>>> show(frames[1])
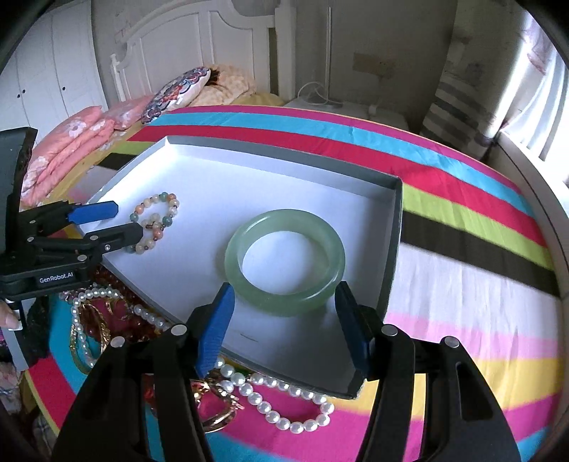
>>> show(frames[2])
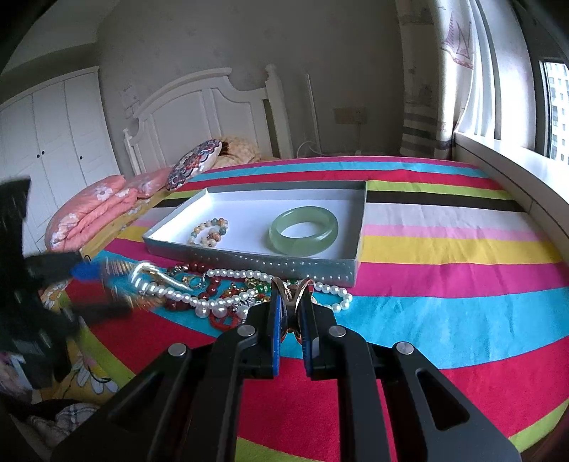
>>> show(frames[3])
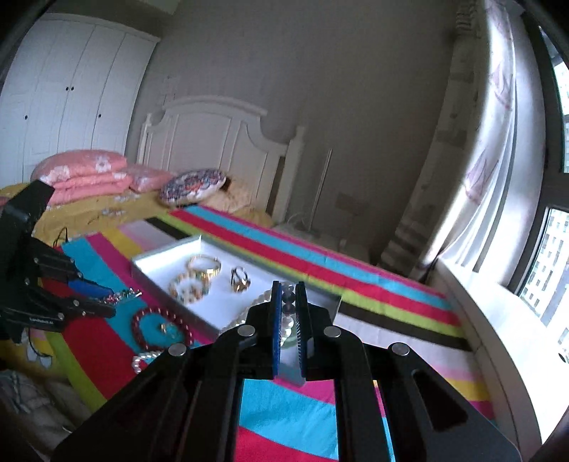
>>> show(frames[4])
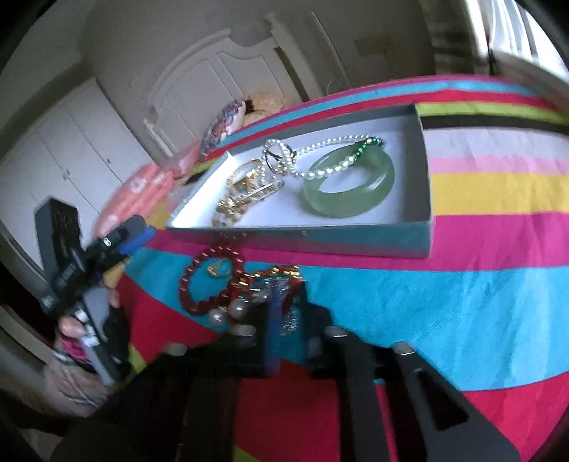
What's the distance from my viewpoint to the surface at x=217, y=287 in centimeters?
18.3 centimeters

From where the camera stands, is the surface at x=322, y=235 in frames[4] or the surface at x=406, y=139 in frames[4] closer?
the surface at x=322, y=235 in frames[4]

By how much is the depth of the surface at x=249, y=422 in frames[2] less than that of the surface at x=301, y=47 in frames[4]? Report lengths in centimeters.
68.6 centimeters

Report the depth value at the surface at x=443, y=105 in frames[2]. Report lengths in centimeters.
42.4 centimeters

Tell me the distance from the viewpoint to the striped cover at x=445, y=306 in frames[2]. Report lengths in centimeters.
14.1 centimeters

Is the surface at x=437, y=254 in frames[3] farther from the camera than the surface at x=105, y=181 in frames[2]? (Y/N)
N

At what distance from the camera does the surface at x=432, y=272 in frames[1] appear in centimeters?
14.7 centimeters

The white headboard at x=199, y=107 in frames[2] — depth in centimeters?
118.3 centimeters

